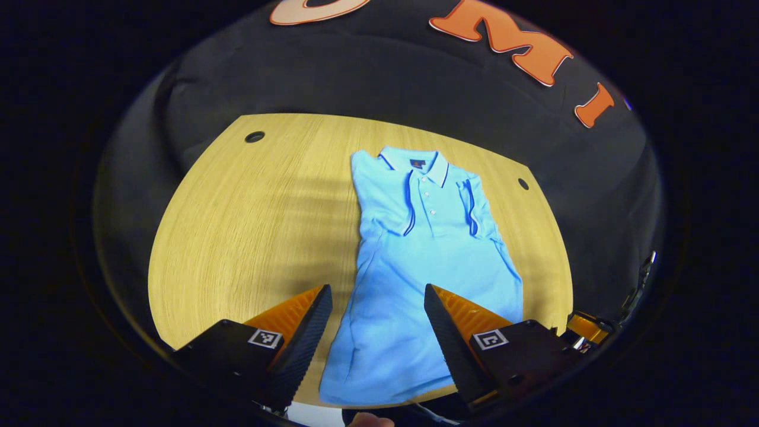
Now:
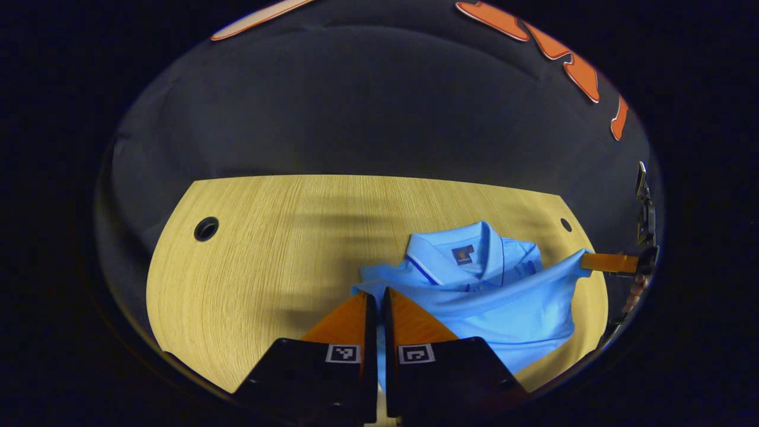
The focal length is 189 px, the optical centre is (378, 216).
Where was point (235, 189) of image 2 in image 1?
[276, 120]
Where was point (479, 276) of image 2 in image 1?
[423, 174]
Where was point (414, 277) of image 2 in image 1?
[380, 164]
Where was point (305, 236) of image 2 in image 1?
[322, 142]
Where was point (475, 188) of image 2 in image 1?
[441, 138]
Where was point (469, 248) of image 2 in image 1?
[423, 161]
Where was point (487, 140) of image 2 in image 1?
[449, 104]
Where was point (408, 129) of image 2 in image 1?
[393, 93]
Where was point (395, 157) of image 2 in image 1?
[385, 109]
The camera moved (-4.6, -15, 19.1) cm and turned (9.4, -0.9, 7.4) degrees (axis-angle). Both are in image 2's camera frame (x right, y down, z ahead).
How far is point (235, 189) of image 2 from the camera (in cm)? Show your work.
In image 1: (276, 120)
Lens distortion: too large to triangulate
Estimated depth ≈ 30.4 cm
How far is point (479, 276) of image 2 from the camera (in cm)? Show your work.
In image 1: (423, 174)
Lens distortion: too large to triangulate
Estimated depth ≈ 23.5 cm
